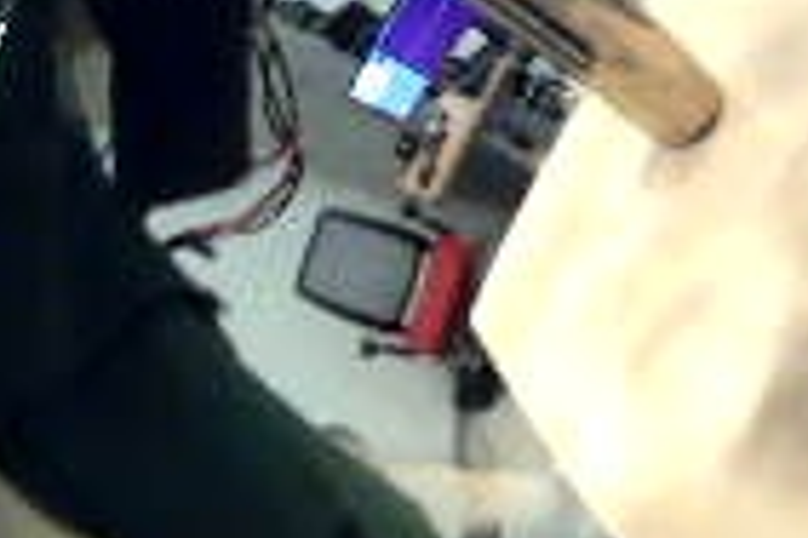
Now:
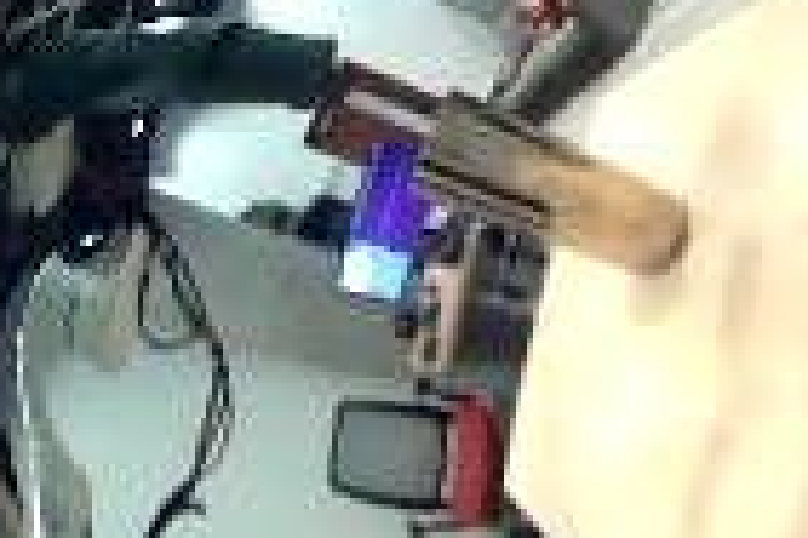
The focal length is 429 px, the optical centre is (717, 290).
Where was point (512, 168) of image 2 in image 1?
[569, 1]
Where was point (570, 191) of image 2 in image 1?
[618, 42]
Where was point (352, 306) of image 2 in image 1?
[358, 117]
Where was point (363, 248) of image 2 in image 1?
[384, 63]
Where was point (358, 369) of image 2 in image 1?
[349, 180]
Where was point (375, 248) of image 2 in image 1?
[396, 65]
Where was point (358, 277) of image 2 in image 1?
[371, 90]
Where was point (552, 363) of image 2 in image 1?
[550, 204]
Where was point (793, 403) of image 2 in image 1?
[771, 304]
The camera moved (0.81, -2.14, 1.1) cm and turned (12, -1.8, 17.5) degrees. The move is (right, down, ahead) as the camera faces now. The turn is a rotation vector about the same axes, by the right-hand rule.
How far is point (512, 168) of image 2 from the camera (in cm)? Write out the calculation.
In image 1: (569, 1)
Lens distortion: too large to triangulate
Depth by eye ≈ 34.8 cm
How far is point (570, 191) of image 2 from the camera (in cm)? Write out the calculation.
In image 1: (618, 42)
Lens distortion: too large to triangulate
Depth by eye ≈ 38.2 cm
